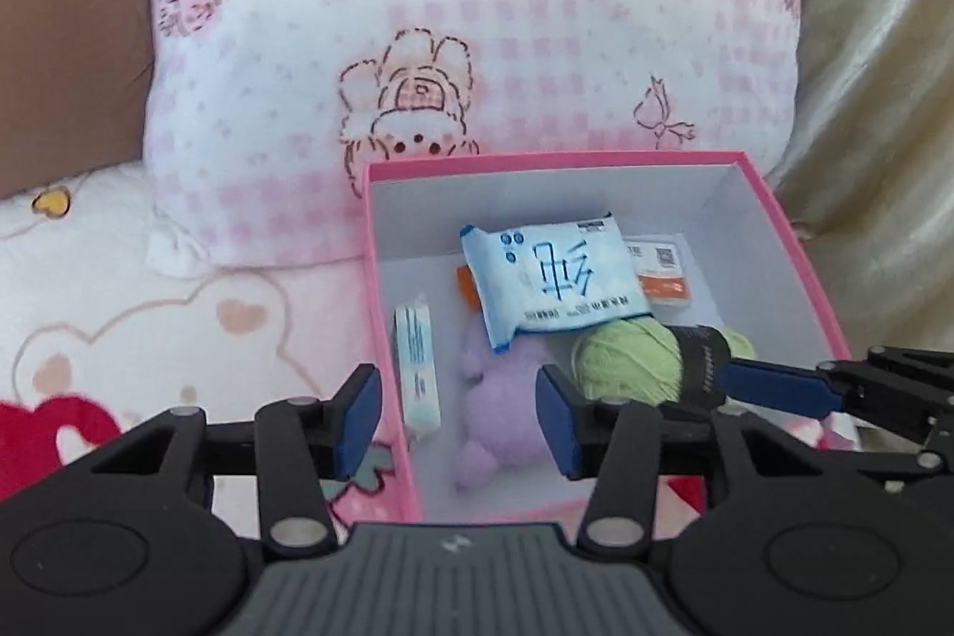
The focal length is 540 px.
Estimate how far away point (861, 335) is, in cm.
54.0
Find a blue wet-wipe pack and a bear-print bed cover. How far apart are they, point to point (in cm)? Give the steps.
Blue wet-wipe pack: at (558, 276), depth ≈ 34.2 cm
Bear-print bed cover: at (25, 331), depth ≈ 30.1 cm
Gap in the image plane ≈ 38.4 cm
Depth gap = 34.2 − 30.1 = 4.1 cm
Straight-line distance = √(gap in the image plane² + depth gap²) = √(38.4² + 4.1²) = 38.6 cm
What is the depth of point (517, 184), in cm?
34.2
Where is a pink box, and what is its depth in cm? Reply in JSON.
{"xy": [707, 201], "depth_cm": 40.6}
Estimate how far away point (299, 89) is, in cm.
32.4
